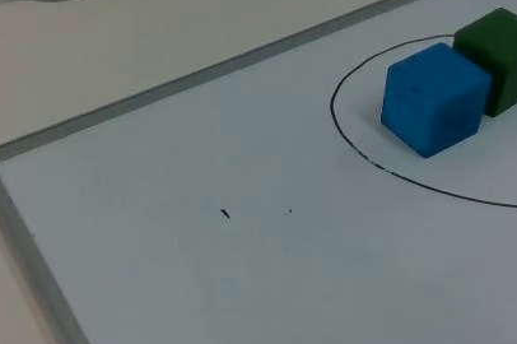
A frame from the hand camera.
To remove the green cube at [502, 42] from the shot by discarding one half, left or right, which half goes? right
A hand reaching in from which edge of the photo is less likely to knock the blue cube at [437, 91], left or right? left
